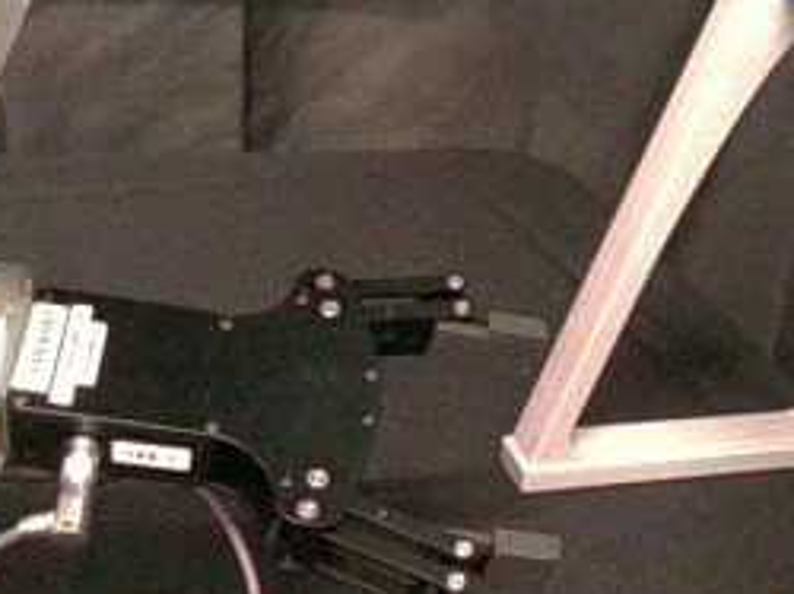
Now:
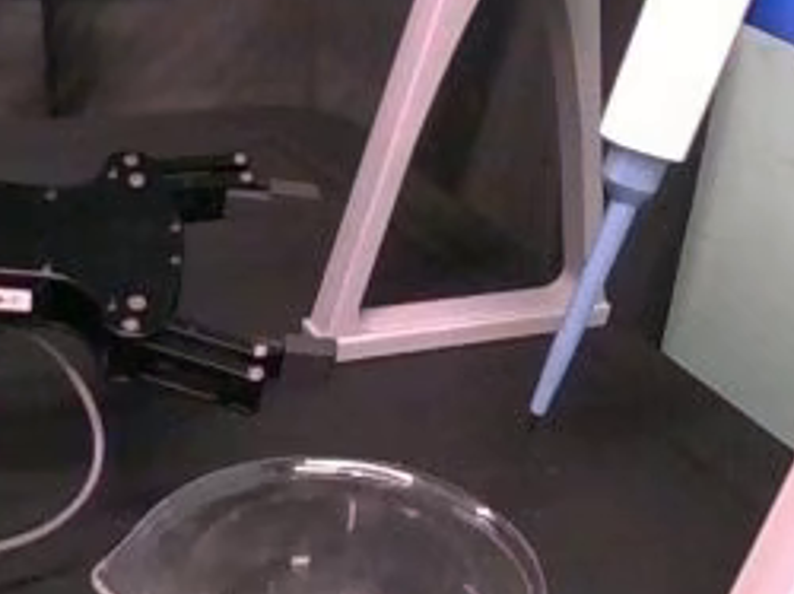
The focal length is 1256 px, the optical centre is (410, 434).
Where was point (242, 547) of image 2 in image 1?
out of view
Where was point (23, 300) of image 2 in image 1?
[181, 459]
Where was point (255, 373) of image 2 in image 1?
[455, 580]
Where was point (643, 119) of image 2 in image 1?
out of view
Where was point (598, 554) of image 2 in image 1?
out of view
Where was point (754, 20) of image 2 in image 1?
out of view
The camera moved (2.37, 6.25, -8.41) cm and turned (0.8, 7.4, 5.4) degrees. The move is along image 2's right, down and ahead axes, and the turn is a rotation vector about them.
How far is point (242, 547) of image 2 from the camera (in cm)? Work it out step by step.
Same point in image 1: out of view, so can't triangulate
Depth by eye ≈ 31.2 cm
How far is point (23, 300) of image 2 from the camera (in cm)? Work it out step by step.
Same point in image 1: (181, 459)
Lens distortion: small
With the camera's turn undone = (181, 459) rotated by (-0.8, -7.4, -5.4) degrees = (13, 508)
Parallax in y = 508 − 300 = 208 px
Pixels from centre = 508 − 434 = 74 px
Depth = (focal length × move down − pixels from centre × move ahead) ÷ parallax = (1256 × 6.25 − 74 × (-8.41)) ÷ 208 = (7850 − (-622.34)) ÷ 208 = 8472.34 ÷ 208 = 40.7 cm
